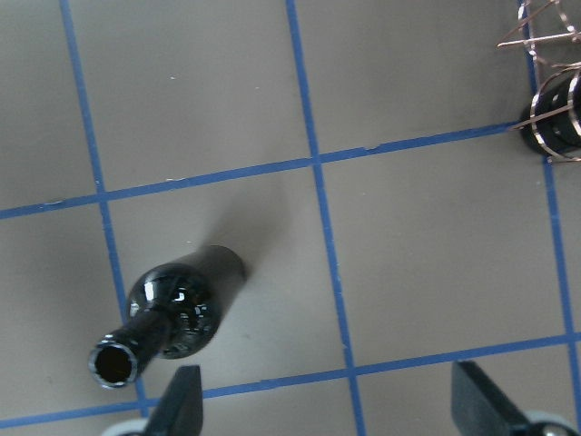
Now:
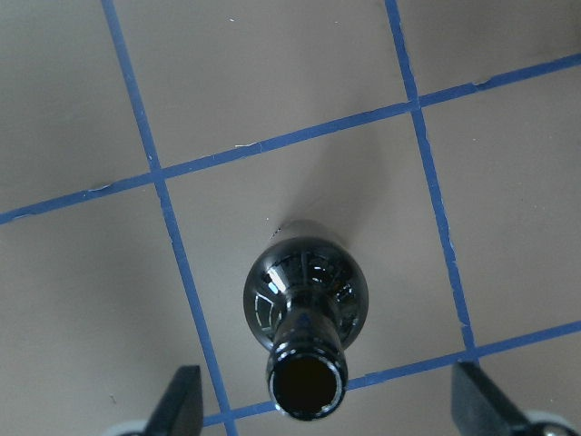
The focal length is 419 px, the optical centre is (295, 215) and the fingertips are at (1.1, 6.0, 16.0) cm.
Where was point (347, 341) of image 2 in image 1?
[201, 343]
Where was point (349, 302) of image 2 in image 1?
[205, 315]
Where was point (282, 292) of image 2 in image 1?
[148, 302]
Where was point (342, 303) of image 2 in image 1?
[201, 315]
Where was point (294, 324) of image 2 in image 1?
[127, 325]
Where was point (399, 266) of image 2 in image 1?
[295, 292]
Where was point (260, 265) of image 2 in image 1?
[143, 279]
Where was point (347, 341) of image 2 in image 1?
[201, 344]
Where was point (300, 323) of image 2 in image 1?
[130, 324]
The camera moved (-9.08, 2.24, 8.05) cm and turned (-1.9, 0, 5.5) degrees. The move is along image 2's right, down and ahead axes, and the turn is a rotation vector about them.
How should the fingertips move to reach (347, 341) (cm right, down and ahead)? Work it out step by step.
In image 1: (201, 343)
Lens distortion: small
Corrected for the turn = (201, 343) rotated by (1.9, 0, -5.5) degrees = (214, 336)
Shift in x = 214 - 347 = -133 px
Pixels from centre = 214 - 295 = -81 px
Depth = (focal length × move right - pixels from centre × move ahead) / shift = (419 × (-9.08) - (-81) × 8.05) / (-133) = (-3804.52 - (-652.05)) / (-133) = -3152.47 / (-133) = 23.7 cm
Right of the camera = (x - centre x) × depth / focal length = (347 - 295) × 23.7 / 419 = 2.9 cm
Down from the camera = (y - centre y) × depth / focal length = (341 - 215) × 23.7 / 419 = 7.1 cm
Offset = (right, down, depth) - fingertips = (2.9, 7.1, 23.7) - (1.1, 6.0, 16.0) = (1.8, 1.1, 7.7) cm
If I closed now, would that point be between the fingertips? no
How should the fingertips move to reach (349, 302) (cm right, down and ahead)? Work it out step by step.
In image 1: (205, 315)
Lens distortion: small
Corrected for the turn = (205, 315) rotated by (1.9, 0, -5.5) degrees = (215, 309)
Shift in x = 215 - 349 = -134 px
Pixels from centre = 215 - 295 = -80 px
Depth = (focal length × move right - pixels from centre × move ahead) / shift = (419 × (-9.08) - (-80) × 8.05) / (-134) = (-3804.52 - (-644)) / (-134) = -3160.52 / (-134) = 23.6 cm
Right of the camera = (x - centre x) × depth / focal length = (349 - 295) × 23.6 / 419 = 3.0 cm
Down from the camera = (y - centre y) × depth / focal length = (302 - 215) × 23.6 / 419 = 4.9 cm
Offset = (right, down, depth) - fingertips = (3.0, 4.9, 23.6) - (1.1, 6.0, 16.0) = (1.9, -1.1, 7.6) cm
If I closed now, would that point be between the fingertips? no
